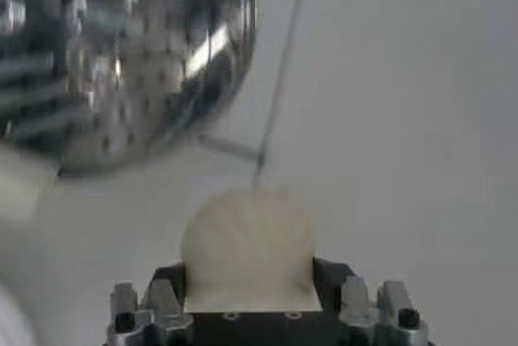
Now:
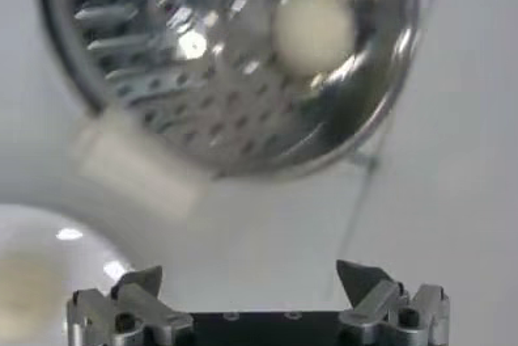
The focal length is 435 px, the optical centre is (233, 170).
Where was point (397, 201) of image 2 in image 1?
[289, 192]
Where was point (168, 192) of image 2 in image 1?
[3, 192]
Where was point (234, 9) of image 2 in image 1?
[77, 7]
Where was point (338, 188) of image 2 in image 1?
[229, 185]
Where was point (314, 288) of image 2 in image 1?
hidden
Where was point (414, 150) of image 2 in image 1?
[300, 142]
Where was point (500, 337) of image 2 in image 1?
hidden
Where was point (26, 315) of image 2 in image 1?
out of view
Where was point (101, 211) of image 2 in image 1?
out of view
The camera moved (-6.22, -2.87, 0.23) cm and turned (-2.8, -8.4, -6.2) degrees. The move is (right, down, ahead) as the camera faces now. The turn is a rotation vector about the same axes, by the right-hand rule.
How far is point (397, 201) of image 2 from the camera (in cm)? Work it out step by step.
Match in image 1: (289, 192)
Lens distortion: small
Without the rotation = (289, 192) rotated by (2.8, 8.4, 6.2) degrees = (354, 181)
Disparity in x = 354 − 397 = -43 px
Pixels from centre = 354 − 233 = 121 px
Depth = (focal length × move right − pixels from centre × move ahead) / disparity = (435 × (-6.22) − 121 × 0.23) / (-43) = (-2705.7 − 27.83) / (-43) = -2733.53 / (-43) = 63.6 cm
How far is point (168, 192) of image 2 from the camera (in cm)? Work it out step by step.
Match in image 1: (3, 192)
Lens distortion: small
Without the rotation = (3, 192) rotated by (2.8, 8.4, 6.2) degrees = (79, 150)
Disparity in x = 79 − 168 = -89 px
Pixels from centre = 79 − 233 = -154 px
Depth = (focal length × move right − pixels from centre × move ahead) / disparity = (435 × (-6.22) − (-154) × 0.23) / (-89) = (-2705.7 − (-35.42)) / (-89) = -2670.28 / (-89) = 30.0 cm
